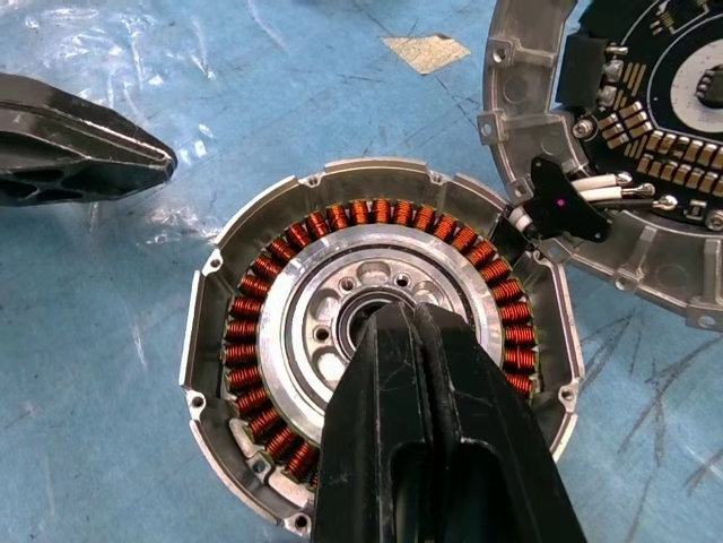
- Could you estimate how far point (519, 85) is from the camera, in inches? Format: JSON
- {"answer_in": 4.0}
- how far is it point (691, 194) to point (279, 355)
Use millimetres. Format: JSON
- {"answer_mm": 96}
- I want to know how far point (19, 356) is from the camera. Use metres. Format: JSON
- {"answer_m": 0.138}
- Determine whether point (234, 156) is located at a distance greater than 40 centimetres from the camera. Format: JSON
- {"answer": false}
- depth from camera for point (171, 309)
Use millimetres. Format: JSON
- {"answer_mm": 143}
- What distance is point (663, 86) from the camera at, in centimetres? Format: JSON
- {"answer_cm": 8.6}
